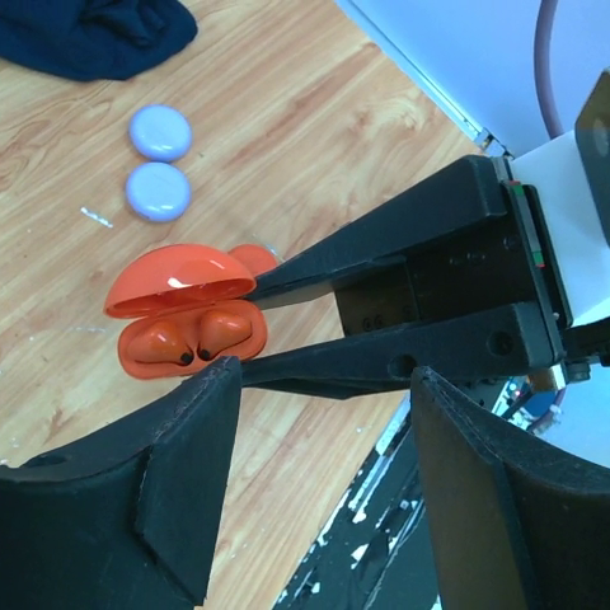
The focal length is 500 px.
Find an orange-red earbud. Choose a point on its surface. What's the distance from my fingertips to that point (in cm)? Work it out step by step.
Where the fingertips would meet: at (321, 371), depth ≈ 14.9 cm
Orange-red earbud: at (224, 329), depth ≈ 15.7 cm
Ahead = object depth − fingertip depth = 15.7 − 14.9 = 0.8 cm
Right of the fingertips ≈ -3.1 cm
Down from the fingertips ≈ -1.2 cm
Total distance = √(ahead² + right² + down²) = √(0.8² + (-3.1)² + (-1.2)²) = 3.4 cm
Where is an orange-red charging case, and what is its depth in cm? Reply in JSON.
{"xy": [179, 282], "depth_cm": 14.6}
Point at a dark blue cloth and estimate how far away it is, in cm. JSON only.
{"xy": [71, 38], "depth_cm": 36.9}
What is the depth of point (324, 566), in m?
0.383
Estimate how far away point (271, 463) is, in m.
0.389
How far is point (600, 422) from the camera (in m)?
0.542
